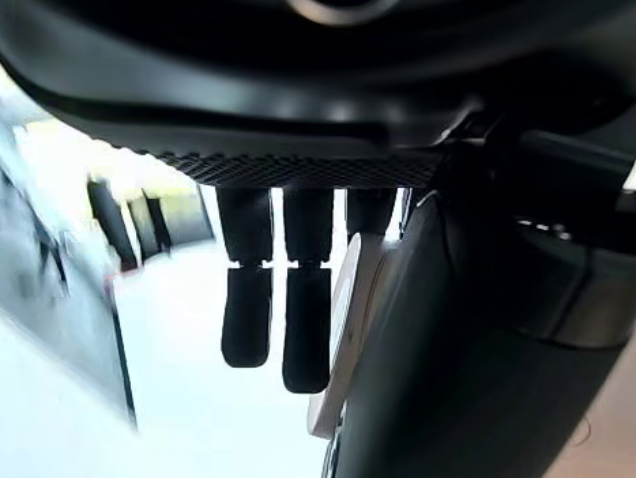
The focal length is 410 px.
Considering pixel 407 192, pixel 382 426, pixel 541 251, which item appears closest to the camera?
pixel 541 251

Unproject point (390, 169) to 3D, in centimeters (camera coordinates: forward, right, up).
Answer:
(7.9, 1.4, 1.3)

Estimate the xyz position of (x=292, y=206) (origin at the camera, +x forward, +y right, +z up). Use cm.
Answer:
(13.9, -0.9, 1.1)

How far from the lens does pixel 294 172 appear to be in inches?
3.32

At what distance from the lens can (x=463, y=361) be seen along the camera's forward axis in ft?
0.207

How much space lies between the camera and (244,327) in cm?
14.0

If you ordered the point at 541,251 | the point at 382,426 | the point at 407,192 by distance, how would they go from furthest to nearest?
the point at 407,192
the point at 382,426
the point at 541,251

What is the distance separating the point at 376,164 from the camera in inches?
3.08

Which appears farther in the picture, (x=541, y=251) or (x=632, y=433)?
(x=632, y=433)

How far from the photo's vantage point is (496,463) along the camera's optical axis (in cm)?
6.9

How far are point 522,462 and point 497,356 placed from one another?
0.076 feet

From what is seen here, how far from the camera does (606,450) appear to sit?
0.125m

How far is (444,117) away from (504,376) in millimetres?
41

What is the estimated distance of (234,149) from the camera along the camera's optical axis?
0.071 meters

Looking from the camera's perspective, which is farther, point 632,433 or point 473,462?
point 632,433

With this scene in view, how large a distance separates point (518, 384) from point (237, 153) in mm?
60

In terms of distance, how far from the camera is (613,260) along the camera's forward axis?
0.052 meters

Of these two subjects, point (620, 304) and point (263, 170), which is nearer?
point (620, 304)

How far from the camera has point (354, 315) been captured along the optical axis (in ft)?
0.433

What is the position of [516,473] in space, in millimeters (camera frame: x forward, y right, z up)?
(69, 35, -42)

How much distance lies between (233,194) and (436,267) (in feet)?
0.250

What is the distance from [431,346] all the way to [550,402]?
0.022 meters
